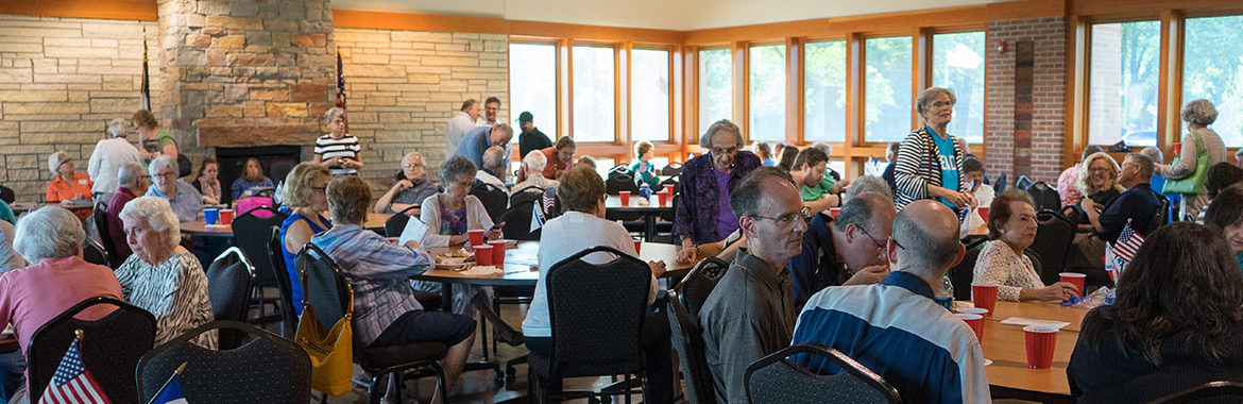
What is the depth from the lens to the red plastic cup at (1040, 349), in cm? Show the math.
Edge pixels: (1040, 325), (1040, 369)
True span parallel to the image plane ≈ 11.5 cm
Apparent span = 369 − 325 = 44 px
Focal length ≈ 1080 px
Distance = focal length × true span ÷ apparent span = 1080 × 11.5 ÷ 44 = 282.3 cm
